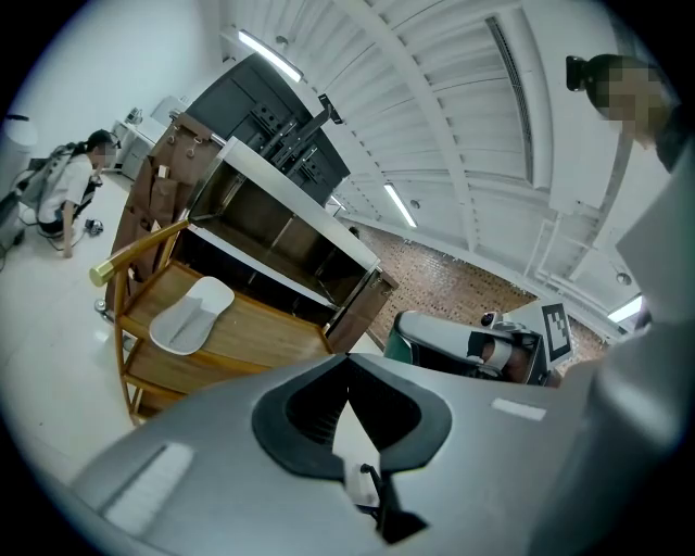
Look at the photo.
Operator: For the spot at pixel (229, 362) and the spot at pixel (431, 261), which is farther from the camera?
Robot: Farther: the spot at pixel (431, 261)
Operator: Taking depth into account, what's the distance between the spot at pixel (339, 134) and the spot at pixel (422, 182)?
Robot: 1.88 metres or so.
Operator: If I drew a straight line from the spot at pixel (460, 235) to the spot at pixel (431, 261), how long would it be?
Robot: Approximately 0.90 metres.
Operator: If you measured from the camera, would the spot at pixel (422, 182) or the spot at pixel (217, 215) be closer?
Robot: It looks like the spot at pixel (217, 215) is nearer.
